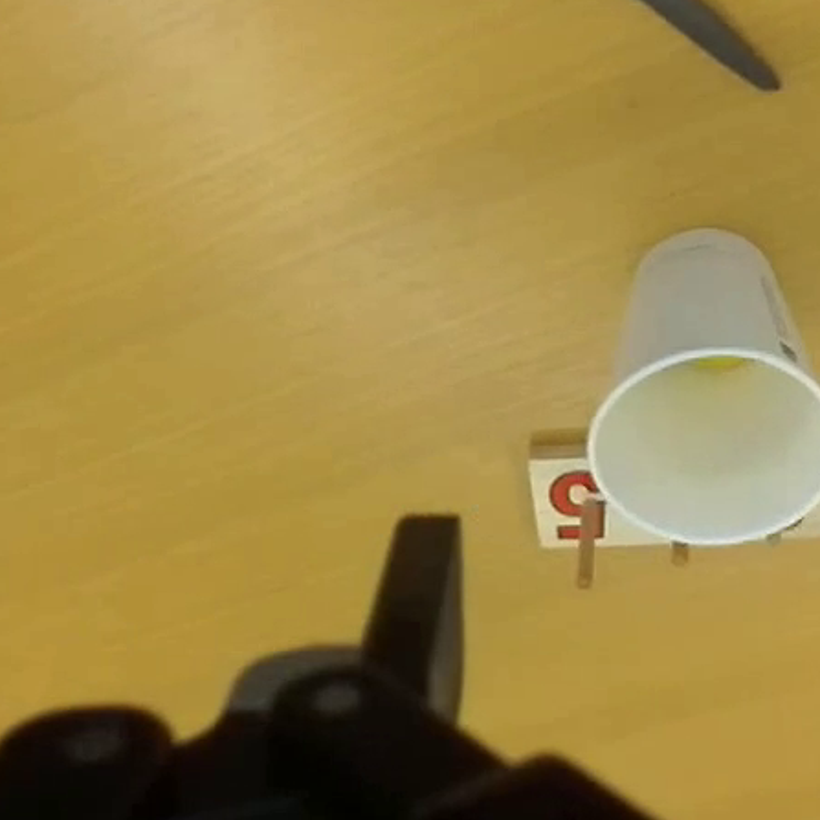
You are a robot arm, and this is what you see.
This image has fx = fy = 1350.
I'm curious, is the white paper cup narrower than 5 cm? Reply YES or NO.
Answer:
NO
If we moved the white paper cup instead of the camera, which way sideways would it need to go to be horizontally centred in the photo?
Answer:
left
